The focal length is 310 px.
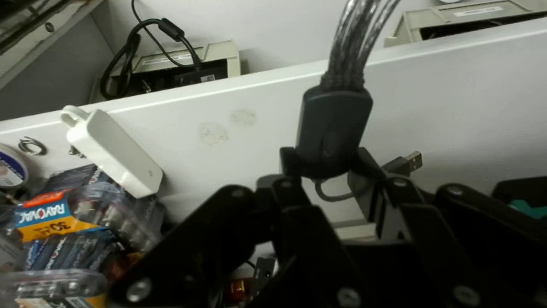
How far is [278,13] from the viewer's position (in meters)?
0.476

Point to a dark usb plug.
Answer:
(406, 164)

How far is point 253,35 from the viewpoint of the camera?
1.654ft

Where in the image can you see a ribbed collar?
[342,81]

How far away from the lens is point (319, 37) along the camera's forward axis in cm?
50.3

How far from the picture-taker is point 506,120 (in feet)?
0.842

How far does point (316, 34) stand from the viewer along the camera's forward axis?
1.638ft
